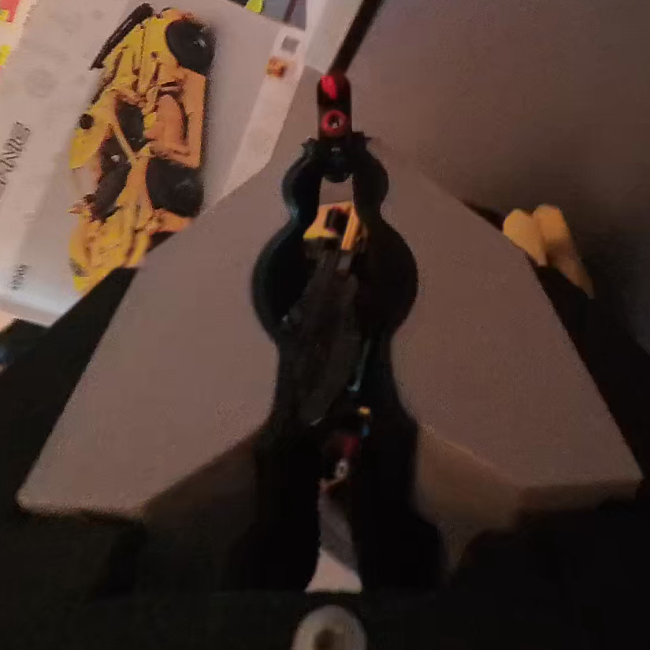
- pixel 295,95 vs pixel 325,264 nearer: pixel 325,264
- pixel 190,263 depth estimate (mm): 97
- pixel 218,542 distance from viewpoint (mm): 77
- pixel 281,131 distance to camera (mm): 465
